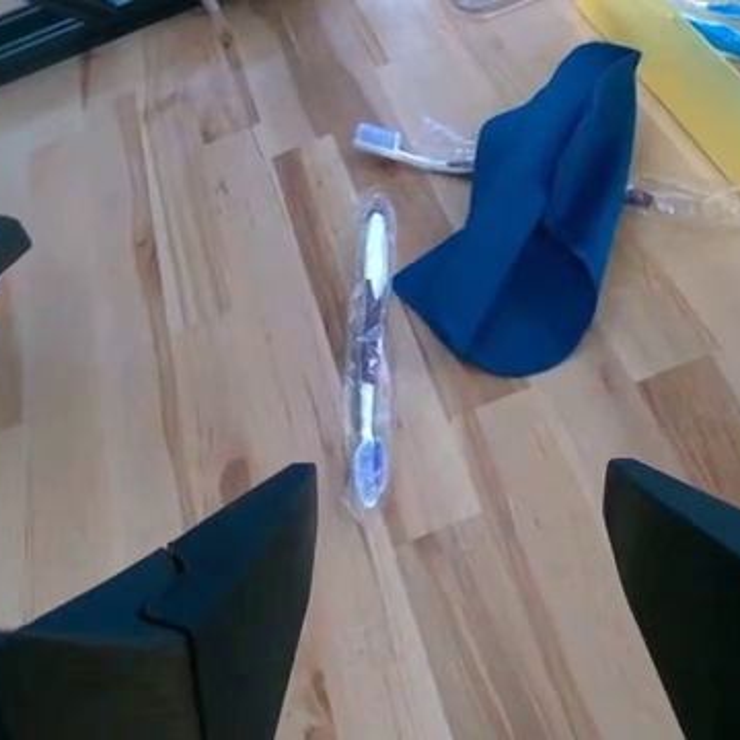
### Would a straight-line move of 25 inches from the gripper's fingertips be enough to reach the crumpled dark blue fabric pouch? Answer in JSON.
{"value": true}

### Direction in the image for moving the crumpled dark blue fabric pouch to the blue-and-white handle? Answer up or down. Answer in JSON.
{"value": "down"}

### Spatially speaking, is the gripper on the right-hand side of the blue-and-white handle? Answer in JSON.
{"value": true}

